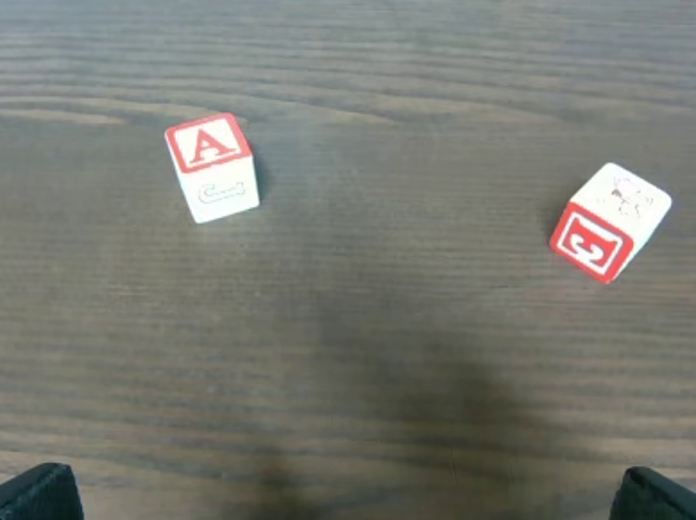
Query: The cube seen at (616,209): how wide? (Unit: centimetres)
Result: 3.1 cm.
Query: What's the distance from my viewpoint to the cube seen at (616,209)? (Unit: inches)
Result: 8.7 in.
